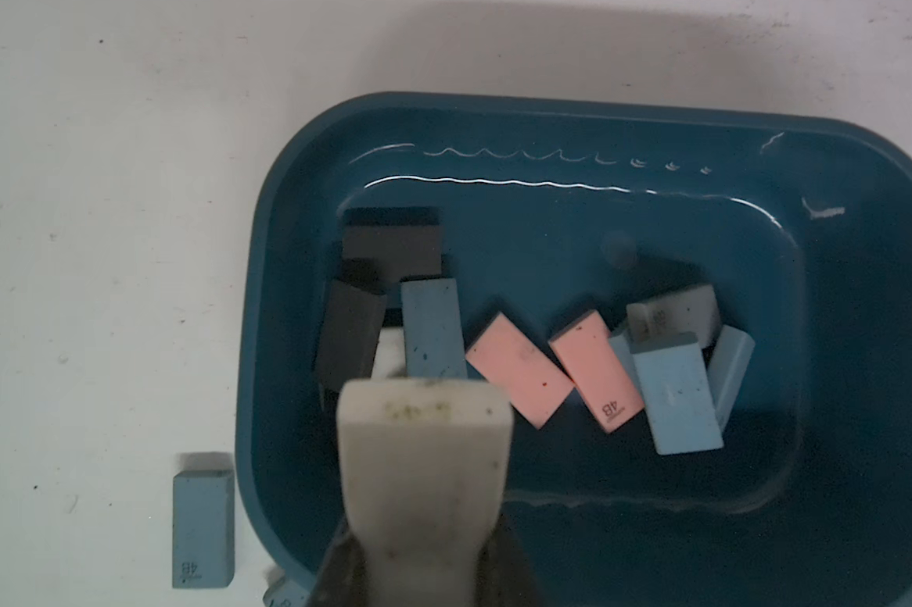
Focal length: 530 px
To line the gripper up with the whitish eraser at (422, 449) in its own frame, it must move 2.7 cm up.
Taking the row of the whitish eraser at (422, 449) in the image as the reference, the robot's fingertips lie below it.
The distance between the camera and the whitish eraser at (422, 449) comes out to 7.8 cm.
